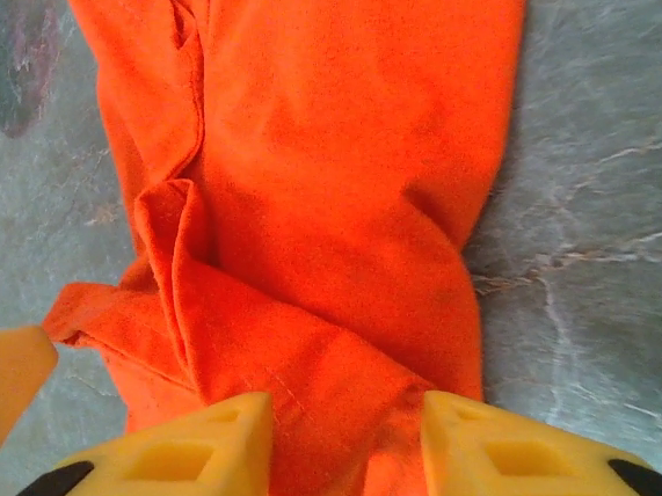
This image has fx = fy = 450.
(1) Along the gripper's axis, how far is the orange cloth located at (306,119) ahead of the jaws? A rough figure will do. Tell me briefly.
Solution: 2 in from the fingertips.
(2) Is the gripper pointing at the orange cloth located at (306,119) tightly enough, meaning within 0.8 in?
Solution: no
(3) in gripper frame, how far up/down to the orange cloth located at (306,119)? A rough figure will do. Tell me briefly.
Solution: Move 2 in up.
